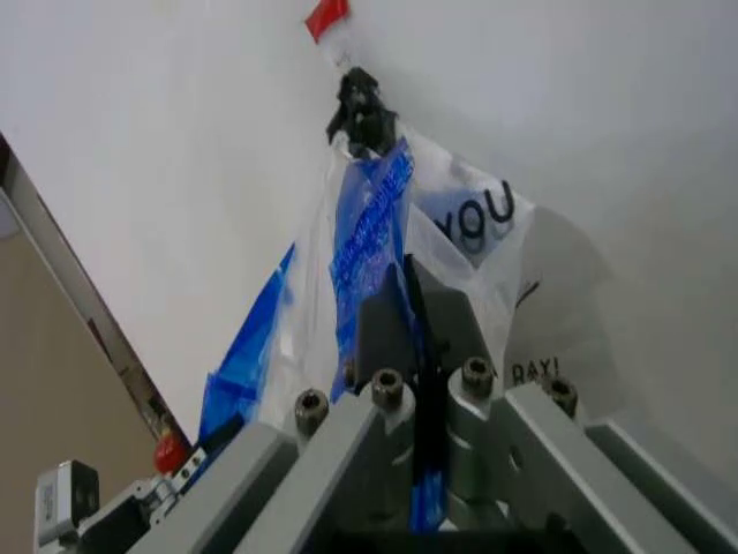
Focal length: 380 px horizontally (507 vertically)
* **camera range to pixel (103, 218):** 75 cm
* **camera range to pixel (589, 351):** 40 cm
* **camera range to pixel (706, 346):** 38 cm
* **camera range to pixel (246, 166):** 56 cm
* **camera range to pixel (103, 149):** 68 cm
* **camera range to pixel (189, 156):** 60 cm
